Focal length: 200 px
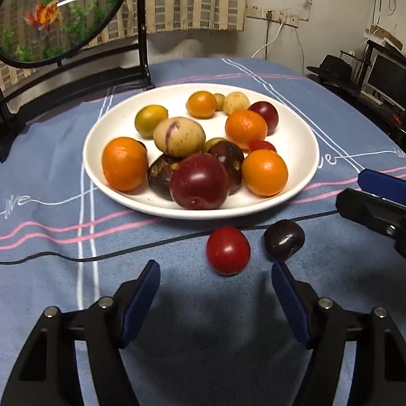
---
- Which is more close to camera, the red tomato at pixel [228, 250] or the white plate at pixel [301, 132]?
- the red tomato
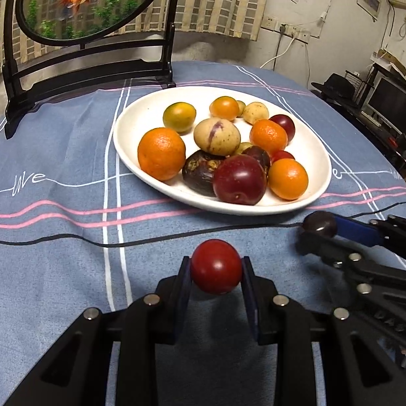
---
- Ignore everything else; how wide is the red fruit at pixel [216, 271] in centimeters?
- 2.8 cm
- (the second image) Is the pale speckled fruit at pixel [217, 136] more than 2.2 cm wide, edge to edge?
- yes
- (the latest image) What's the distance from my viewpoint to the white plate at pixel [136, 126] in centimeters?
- 21.8 cm
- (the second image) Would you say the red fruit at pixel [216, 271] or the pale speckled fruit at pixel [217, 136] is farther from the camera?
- the pale speckled fruit
